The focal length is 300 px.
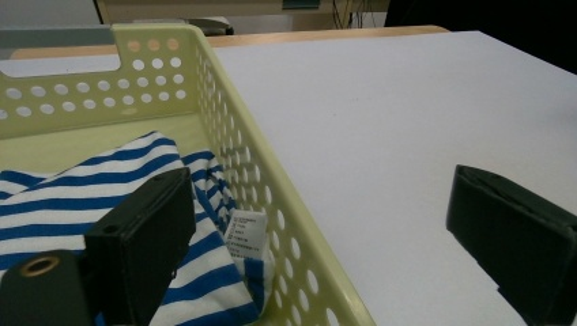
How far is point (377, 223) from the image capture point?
0.219m

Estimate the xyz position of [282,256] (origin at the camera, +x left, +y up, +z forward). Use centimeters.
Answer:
(0.3, -4.2, 13.4)

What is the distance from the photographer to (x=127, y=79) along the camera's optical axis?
0.821ft

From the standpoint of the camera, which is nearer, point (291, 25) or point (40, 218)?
point (40, 218)

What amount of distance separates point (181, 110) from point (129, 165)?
3.99 inches

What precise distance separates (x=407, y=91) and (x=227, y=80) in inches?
10.84

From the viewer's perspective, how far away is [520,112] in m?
0.370

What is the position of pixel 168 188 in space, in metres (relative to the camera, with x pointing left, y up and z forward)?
(0.033, -0.007, 0.080)

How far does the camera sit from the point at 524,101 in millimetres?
394

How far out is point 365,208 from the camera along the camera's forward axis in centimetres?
22.9

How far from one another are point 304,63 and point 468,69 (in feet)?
0.855

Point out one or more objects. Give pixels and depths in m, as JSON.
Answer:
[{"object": "folded blue-and-white striped cloth", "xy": [101, 197], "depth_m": 0.179}, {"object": "white label", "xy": [246, 234], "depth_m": 0.150}, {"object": "pale yellow perforated basket", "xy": [272, 175], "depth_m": 0.131}]

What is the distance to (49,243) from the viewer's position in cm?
15.0

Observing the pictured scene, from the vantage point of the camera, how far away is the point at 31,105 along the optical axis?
0.764 ft

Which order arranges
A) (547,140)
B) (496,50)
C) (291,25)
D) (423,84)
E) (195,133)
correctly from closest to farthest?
1. (195,133)
2. (547,140)
3. (423,84)
4. (496,50)
5. (291,25)

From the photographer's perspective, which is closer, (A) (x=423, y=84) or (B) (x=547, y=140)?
(B) (x=547, y=140)

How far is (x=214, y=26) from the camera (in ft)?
6.207

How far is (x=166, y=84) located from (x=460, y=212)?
0.255 metres
